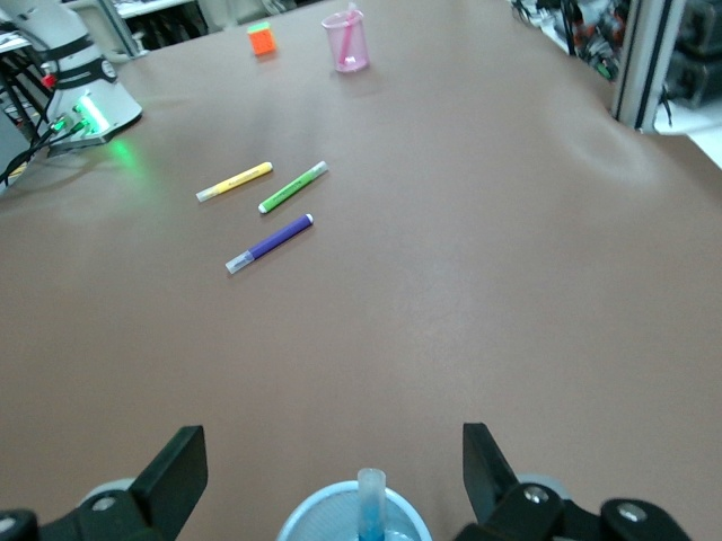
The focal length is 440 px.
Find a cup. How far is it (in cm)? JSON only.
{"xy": [344, 27], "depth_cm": 90.8}
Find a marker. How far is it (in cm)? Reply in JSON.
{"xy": [319, 168], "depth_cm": 68.0}
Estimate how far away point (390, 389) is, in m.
0.40
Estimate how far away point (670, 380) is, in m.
0.35
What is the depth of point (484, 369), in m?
0.39
